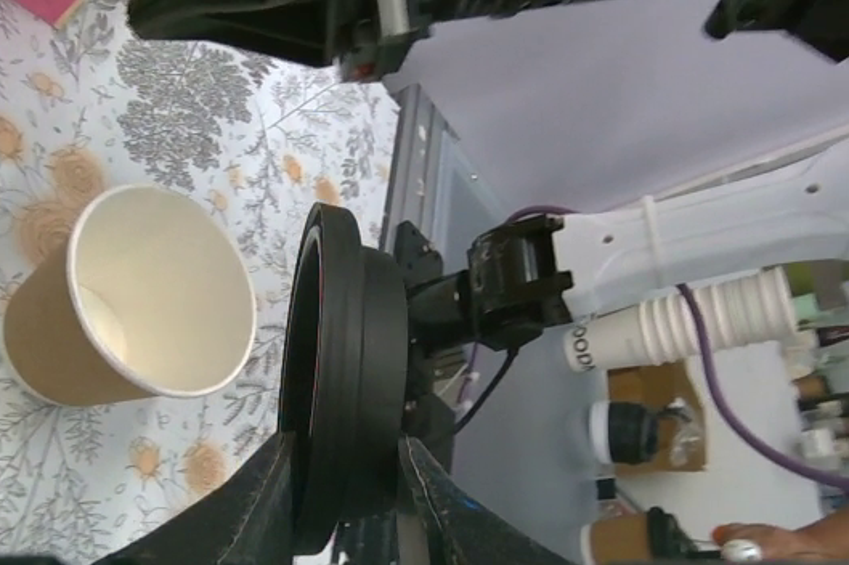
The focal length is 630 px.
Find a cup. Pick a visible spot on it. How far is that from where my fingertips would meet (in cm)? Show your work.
Where the fingertips would meet: at (345, 448), depth ≈ 14.9 cm
Cup: at (142, 310), depth ≈ 31.8 cm
Forward = object depth - fingertip depth = 31.8 - 14.9 = 16.9 cm
Right of the fingertips ≈ -10.5 cm
Down from the fingertips ≈ -4.9 cm
Straight-line distance = √(forward² + right² + down²) = √(16.9² + (-10.5)² + (-4.9)²) = 20.5 cm
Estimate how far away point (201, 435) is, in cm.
35.8
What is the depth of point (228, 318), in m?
0.285
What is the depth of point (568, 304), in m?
0.455
